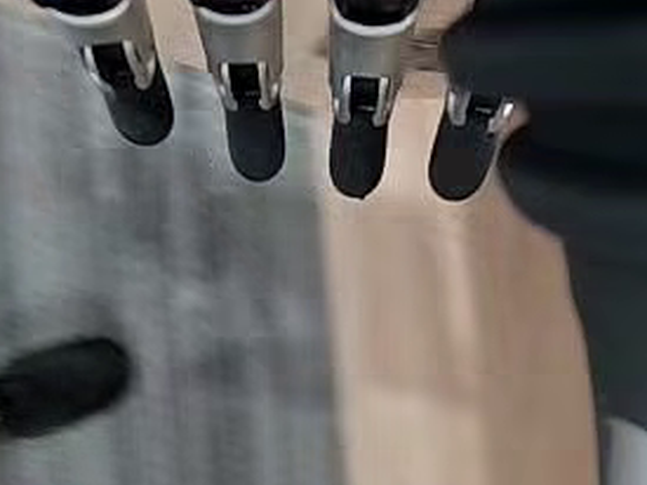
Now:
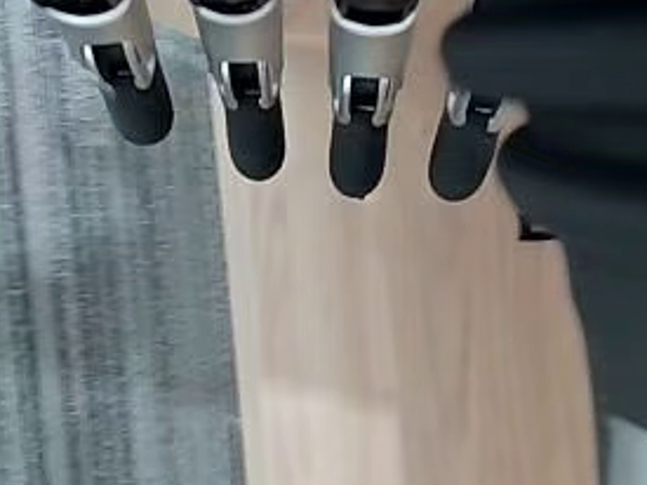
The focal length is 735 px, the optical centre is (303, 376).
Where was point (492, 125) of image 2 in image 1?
on the gripper
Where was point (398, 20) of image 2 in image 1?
on the gripper
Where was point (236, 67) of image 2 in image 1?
on the gripper
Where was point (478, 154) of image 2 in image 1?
on the gripper
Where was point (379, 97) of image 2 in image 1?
on the gripper
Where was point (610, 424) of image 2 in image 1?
on the gripper
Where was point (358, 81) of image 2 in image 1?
on the gripper
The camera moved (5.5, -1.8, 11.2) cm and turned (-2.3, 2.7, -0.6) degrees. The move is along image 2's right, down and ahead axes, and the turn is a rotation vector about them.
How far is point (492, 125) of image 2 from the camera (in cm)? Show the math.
In image 1: it moves with the camera, so can't triangulate
Depth: about 15.3 cm
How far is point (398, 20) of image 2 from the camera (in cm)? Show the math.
In image 1: it moves with the camera, so can't triangulate
Depth: about 14.5 cm
